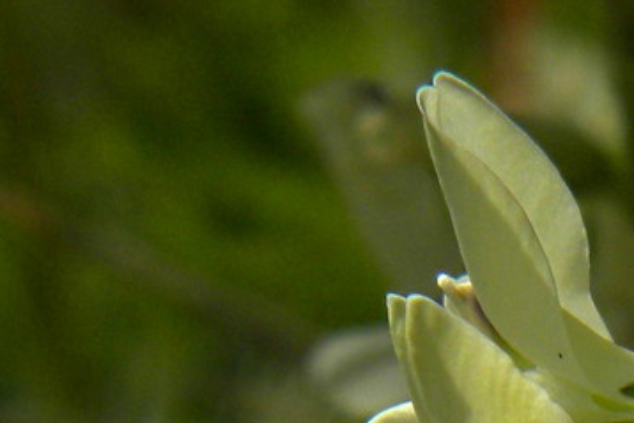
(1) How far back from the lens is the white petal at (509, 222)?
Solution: ~12.7 cm.
